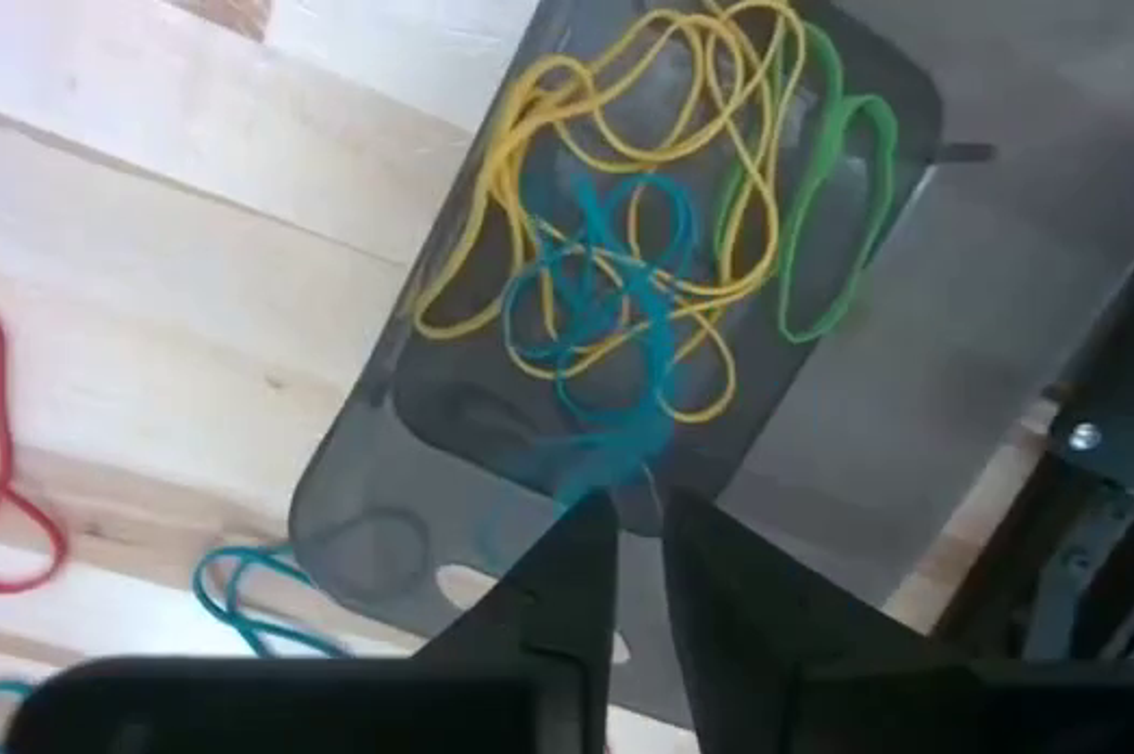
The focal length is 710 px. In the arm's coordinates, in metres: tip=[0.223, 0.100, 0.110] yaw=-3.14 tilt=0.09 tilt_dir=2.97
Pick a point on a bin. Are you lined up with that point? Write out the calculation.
Bin: pixel (1091, 282)
Spot straight below the gripper: (571, 310)
Gap right in the picture ≈ 0.183 m
Gap up in the picture ≈ 0.005 m
Picture right, in the arm's axes = (cos(yaw), sin(yaw)) = (cos(-3.14), sin(-3.14)) = (-1.000, -0.002)
Picture up, in the arm's axes = (-sin(yaw), cos(yaw)) = (0.002, -1.000)
Move = gap right × picture right + gap up × picture up = 0.183 × (-1.000, -0.002) + 0.005 × (0.002, -1.000) = (-0.183, -0.005) m
New position = tip + move = (0.223, 0.100) + (-0.183, -0.005) = (0.040, 0.095) m
Distance to move = √((-0.183)² + (-0.005)²) = 0.183 m
Lined up (within 0.02 m)? 0.183 ≥ 0.02, so no
